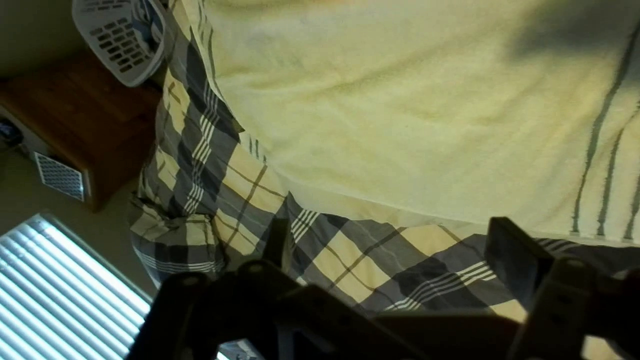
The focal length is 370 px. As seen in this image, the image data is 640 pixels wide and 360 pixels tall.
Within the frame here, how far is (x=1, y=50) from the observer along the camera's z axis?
159.8 centimetres

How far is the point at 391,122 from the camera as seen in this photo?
0.46 meters

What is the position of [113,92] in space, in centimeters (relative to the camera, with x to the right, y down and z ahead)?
(-103.8, -44.7, 182.1)

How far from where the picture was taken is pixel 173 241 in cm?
109.9

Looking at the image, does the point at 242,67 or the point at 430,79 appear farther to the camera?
the point at 242,67

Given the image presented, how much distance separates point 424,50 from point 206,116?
20.86 inches

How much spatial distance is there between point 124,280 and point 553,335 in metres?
1.96

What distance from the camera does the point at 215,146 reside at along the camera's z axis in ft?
2.72

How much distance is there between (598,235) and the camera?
424 mm

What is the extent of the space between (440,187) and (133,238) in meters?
1.07

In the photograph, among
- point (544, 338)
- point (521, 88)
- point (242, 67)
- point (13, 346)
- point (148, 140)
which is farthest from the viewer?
point (148, 140)

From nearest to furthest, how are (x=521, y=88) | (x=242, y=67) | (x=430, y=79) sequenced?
(x=521, y=88), (x=430, y=79), (x=242, y=67)

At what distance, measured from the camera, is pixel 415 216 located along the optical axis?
0.60 meters

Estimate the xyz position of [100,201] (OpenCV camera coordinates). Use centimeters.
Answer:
(-106.5, 8.9, 175.8)

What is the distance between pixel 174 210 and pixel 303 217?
20.05 inches

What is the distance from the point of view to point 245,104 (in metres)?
0.61

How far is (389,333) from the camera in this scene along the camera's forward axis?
77mm

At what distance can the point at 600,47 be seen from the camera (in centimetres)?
31.2

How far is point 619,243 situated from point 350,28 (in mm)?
400

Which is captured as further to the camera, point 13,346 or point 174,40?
point 13,346

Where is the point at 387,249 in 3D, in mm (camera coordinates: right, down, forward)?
(133, 136, 748)

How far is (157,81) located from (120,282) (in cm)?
104.5

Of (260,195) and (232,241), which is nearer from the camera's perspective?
(260,195)
